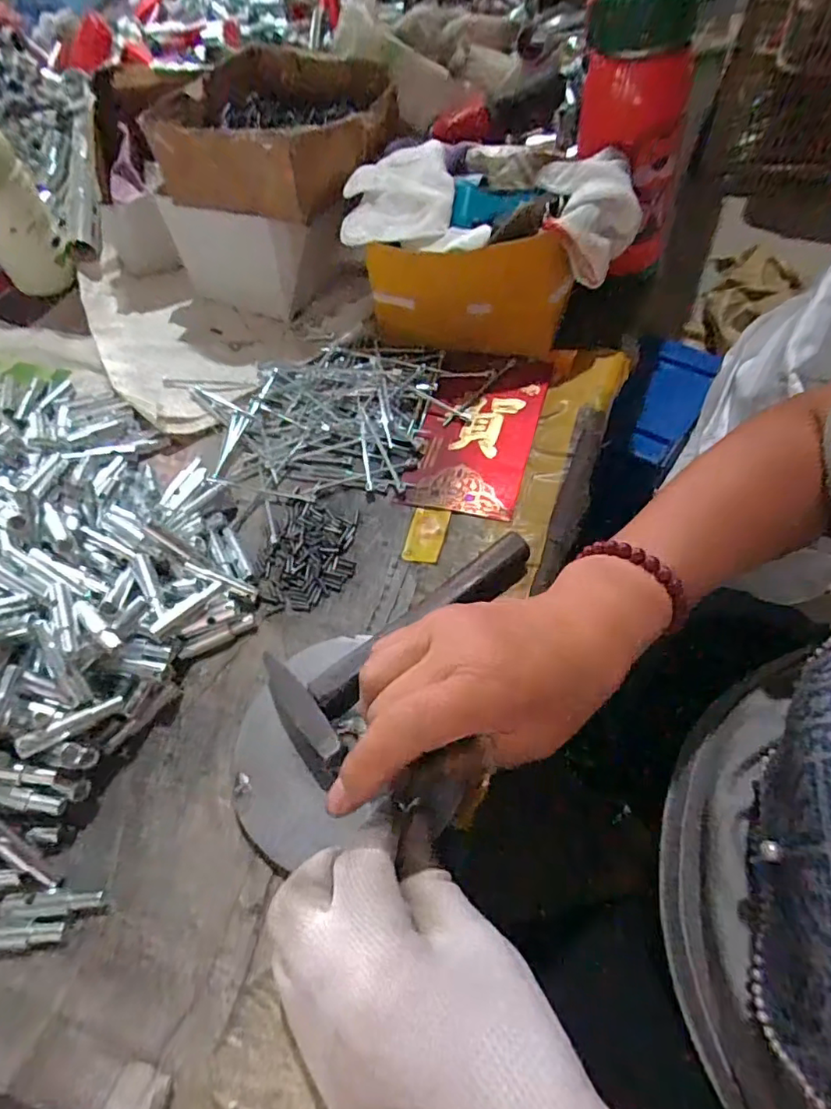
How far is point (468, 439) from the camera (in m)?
0.43
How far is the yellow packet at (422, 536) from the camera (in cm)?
38.7
